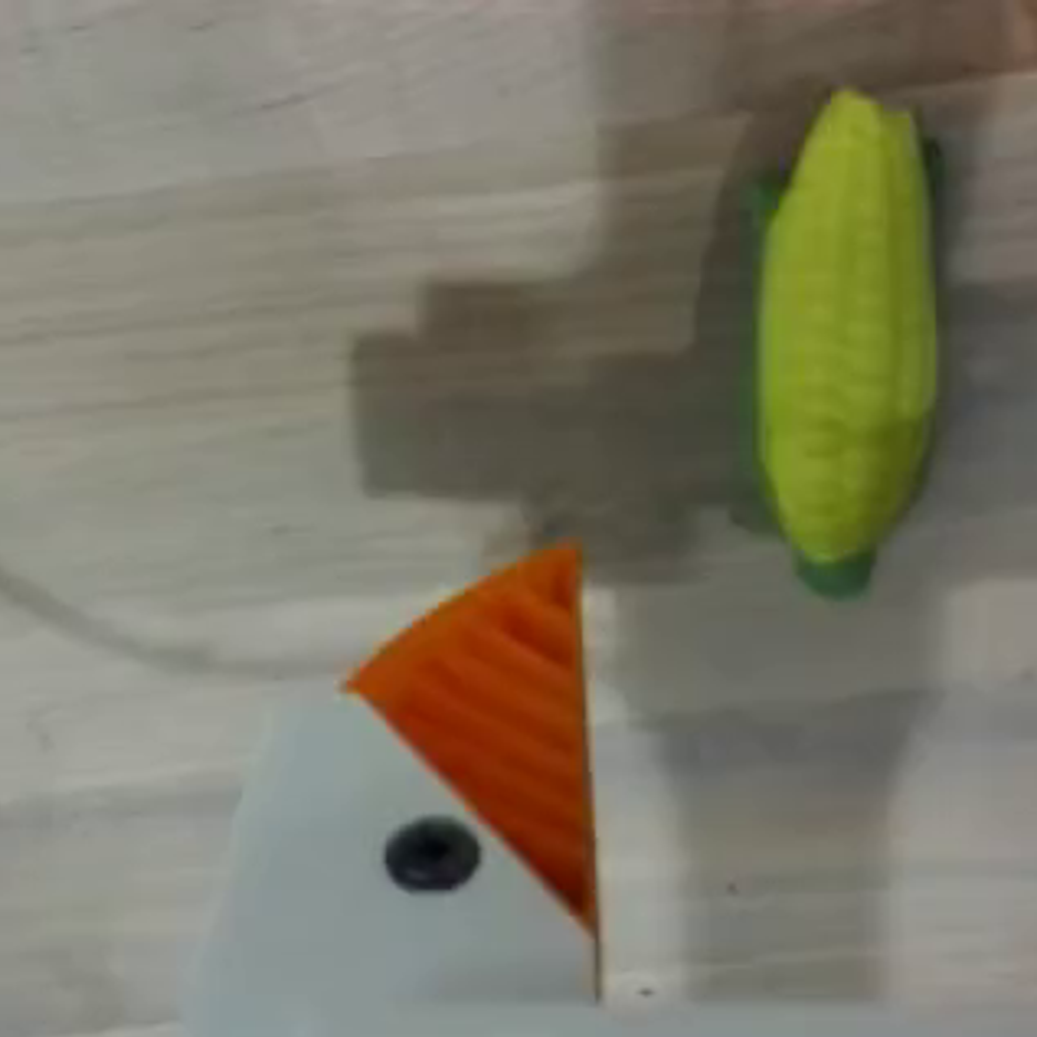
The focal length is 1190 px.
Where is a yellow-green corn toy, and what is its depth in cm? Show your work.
Location: (848, 328)
Endpoints: (845, 89), (845, 597)
Apparent size = 597 - 89 = 508 px
Real size ~ 9.2 cm
Distance from the camera = focal length * real size / apparent size = 1190 * 9.2 / 508 = 21.6 cm
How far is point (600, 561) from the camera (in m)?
0.26
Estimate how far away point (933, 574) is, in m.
0.26
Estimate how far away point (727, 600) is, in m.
0.26
